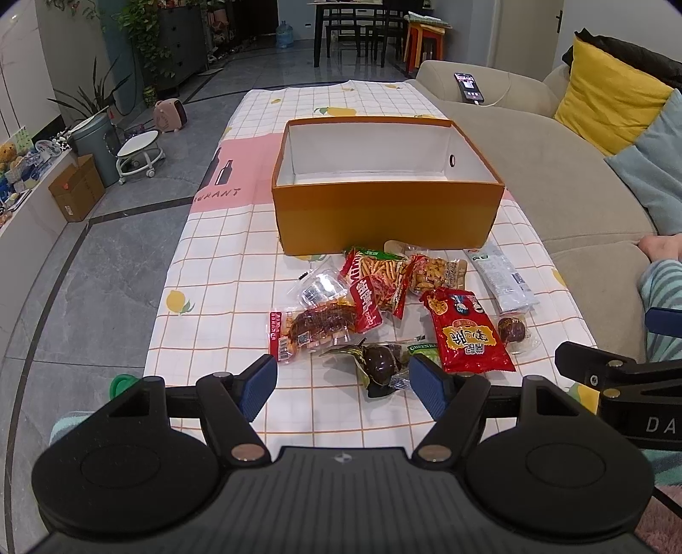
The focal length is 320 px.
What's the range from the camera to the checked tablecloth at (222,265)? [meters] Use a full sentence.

In camera coordinates, the checked tablecloth at (222,265) has a depth of 0.423 m.

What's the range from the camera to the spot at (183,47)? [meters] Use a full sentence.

In camera coordinates, the spot at (183,47) has a depth of 2.233 m.

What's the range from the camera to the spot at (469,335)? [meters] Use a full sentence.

In camera coordinates, the spot at (469,335) has a depth of 0.301 m.

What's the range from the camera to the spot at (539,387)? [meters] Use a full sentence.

In camera coordinates, the spot at (539,387) has a depth of 0.081 m.

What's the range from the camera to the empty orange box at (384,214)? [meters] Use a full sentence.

In camera coordinates, the empty orange box at (384,214) has a depth of 0.383 m.

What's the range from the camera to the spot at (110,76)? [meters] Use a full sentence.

In camera coordinates, the spot at (110,76) has a depth of 1.593 m.

